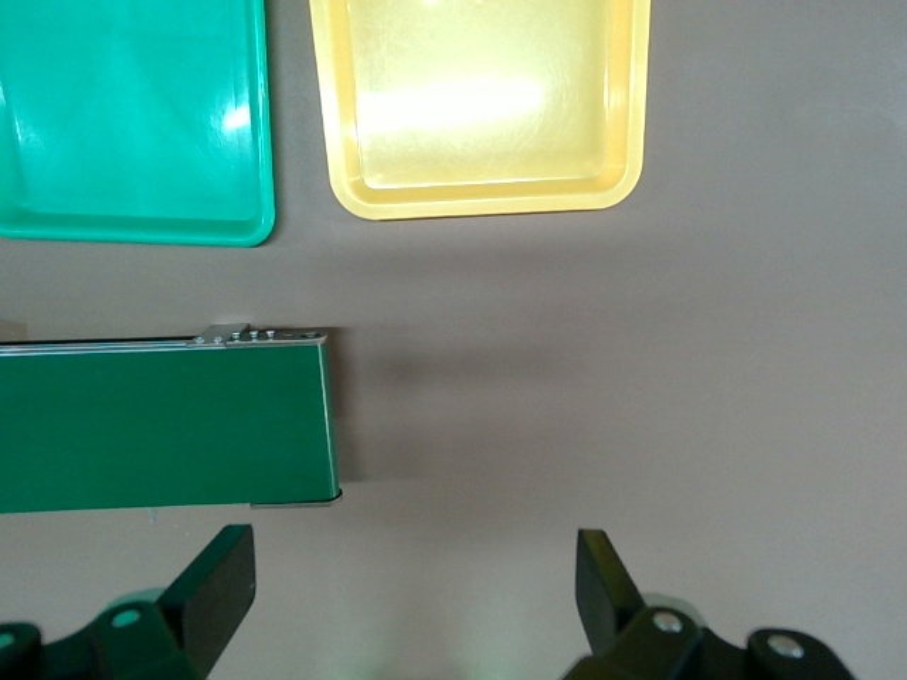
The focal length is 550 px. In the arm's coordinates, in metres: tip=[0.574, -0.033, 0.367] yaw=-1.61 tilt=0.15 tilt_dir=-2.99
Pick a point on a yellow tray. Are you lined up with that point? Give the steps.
Yellow tray: pixel (468, 106)
Going straight down, the gripper lands at: (429, 302)
Gap right in the image ~ 0.037 m
Gap up in the image ~ 0.171 m
Image right, in the arm's axes = (cos(yaw), sin(yaw)) = (cos(-1.61), sin(-1.61)) = (-0.039, -0.999)
Image up, in the arm's axes = (-sin(yaw), cos(yaw)) = (0.999, -0.039)
Move = gap right * image right + gap up * image up = 0.037 * (-0.039, -0.999) + 0.171 * (0.999, -0.039) = (0.169, -0.044) m
New position = tip + move = (0.574, -0.033) + (0.169, -0.044) = (0.743, -0.077) m
Length of the move = sqrt(0.169**2 + (-0.044)**2) = 0.175 m
Lined up (within 0.02 m)? 0.175 >= 0.02, so no
